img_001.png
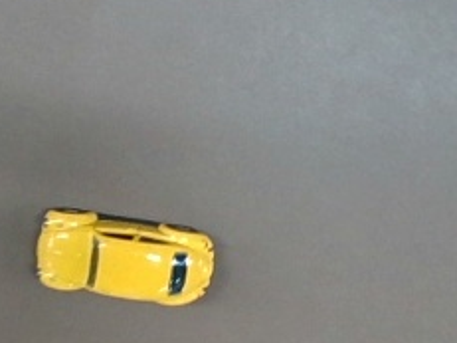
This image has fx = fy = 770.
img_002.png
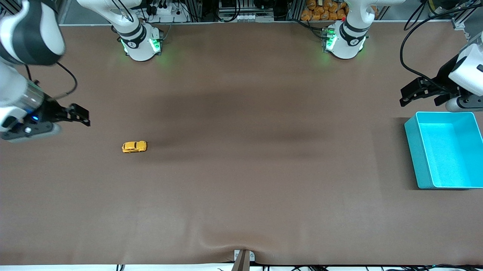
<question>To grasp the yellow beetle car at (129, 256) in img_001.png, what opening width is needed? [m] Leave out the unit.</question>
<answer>0.044</answer>
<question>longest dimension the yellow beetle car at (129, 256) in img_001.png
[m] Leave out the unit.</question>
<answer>0.104</answer>
